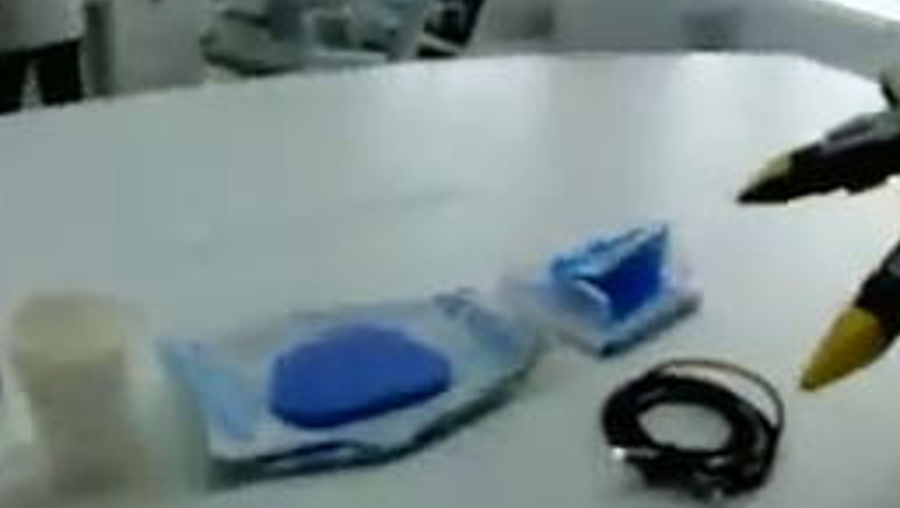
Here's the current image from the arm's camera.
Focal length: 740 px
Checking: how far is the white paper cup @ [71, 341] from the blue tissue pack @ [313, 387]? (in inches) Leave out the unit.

5.6

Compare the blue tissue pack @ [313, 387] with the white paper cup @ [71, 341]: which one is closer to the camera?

white paper cup

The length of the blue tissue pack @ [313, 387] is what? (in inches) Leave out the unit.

7.9

